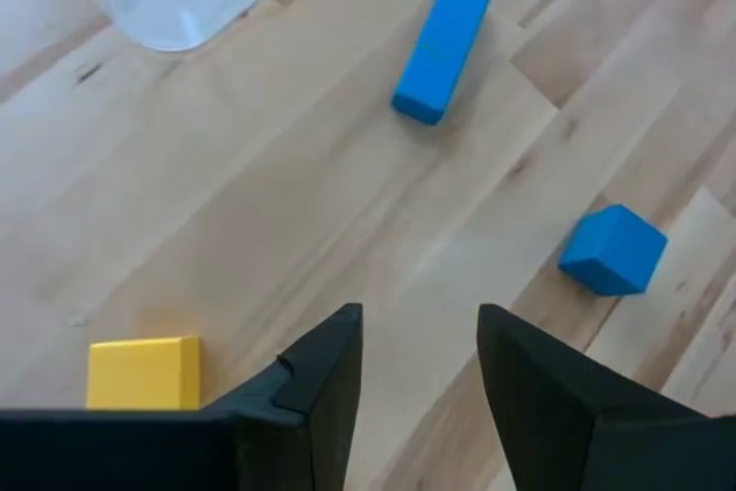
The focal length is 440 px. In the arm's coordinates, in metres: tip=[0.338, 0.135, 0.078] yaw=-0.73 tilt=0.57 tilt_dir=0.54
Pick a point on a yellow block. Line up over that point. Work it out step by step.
Yellow block: at (143, 370)
Going straight down, the gripper lands at: (372, 330)
Offset right in the picture ≈ -0.085 m
Offset up in the picture ≈ -0.014 m
Picture right, in the arm's axes = (cos(yaw), sin(yaw)) = (cos(-0.73), sin(-0.73)) = (0.745, -0.667)
Picture up, in the arm's axes = (-sin(yaw), cos(yaw)) = (0.667, 0.745)
Move = offset right · picture right + offset up · picture up = -0.085 · (0.745, -0.667) + (-0.014) · (0.667, 0.745) = (-0.073, 0.046) m
New position = tip + move = (0.338, 0.135) + (-0.073, 0.046) = (0.265, 0.181) m
Distance to move = √((-0.073)² + 0.046²) = 0.086 m
Lined up to begin with (within 0.02 m)? 0.086 ≥ 0.02, so no
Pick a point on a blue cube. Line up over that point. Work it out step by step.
Blue cube: at (616, 246)
Going straight down, the gripper lands at: (372, 330)
Offset right in the picture ≈ 0.106 m
Offset up in the picture ≈ 0.037 m
Picture right, in the arm's axes = (cos(yaw), sin(yaw)) = (cos(-0.73), sin(-0.73)) = (0.745, -0.667)
Picture up, in the arm's axes = (-sin(yaw), cos(yaw)) = (0.667, 0.745)
Move = offset right · picture right + offset up · picture up = 0.106 · (0.745, -0.667) + 0.037 · (0.667, 0.745) = (0.104, -0.043) m
New position = tip + move = (0.338, 0.135) + (0.104, -0.043) = (0.442, 0.092) m
Distance to move = √(0.104² + (-0.043)²) = 0.113 m
Lined up to begin with (within 0.02 m)? 0.113 ≥ 0.02, so no
